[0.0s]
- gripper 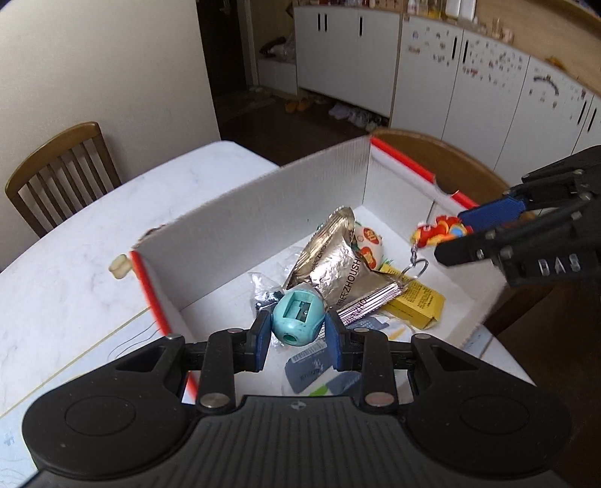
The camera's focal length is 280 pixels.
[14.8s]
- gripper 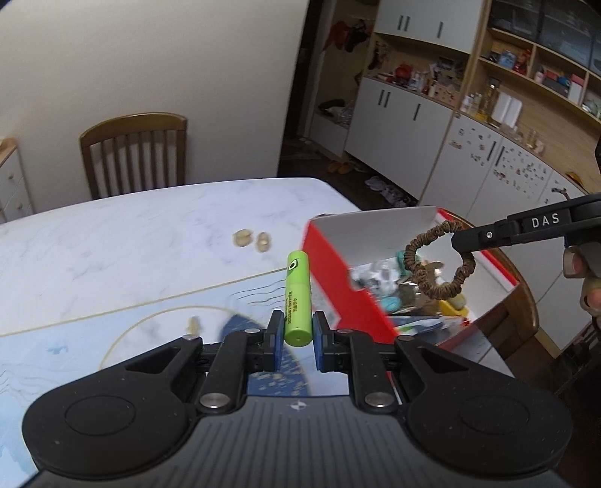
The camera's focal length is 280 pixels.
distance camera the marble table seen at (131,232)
Close to 43.0 centimeters.
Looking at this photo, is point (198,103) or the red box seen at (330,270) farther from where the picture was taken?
Point (198,103) sits farther back.
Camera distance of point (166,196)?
I'd estimate 53.1 centimeters.
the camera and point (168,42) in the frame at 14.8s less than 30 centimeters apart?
no
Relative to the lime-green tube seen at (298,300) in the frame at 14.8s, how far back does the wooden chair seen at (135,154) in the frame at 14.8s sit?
By about 83.9 centimeters.
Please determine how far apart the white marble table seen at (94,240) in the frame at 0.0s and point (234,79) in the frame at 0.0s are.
About 288.7 centimeters.
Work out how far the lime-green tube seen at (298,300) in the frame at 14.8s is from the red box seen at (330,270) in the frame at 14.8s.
Roughly 17.8 centimeters in a straight line.
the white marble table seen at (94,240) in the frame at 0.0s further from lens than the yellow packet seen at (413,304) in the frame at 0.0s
yes
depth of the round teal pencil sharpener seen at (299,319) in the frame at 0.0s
14.4 centimeters, roughly.
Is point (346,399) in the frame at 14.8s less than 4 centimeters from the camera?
no
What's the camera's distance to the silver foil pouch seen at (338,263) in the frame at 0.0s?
Roughly 24.1 centimeters from the viewpoint.
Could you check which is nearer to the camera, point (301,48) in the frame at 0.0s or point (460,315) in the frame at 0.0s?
Point (460,315) in the frame at 0.0s, by the look of it.
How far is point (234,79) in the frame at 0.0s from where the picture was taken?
Roughly 257.4 centimeters from the viewpoint.
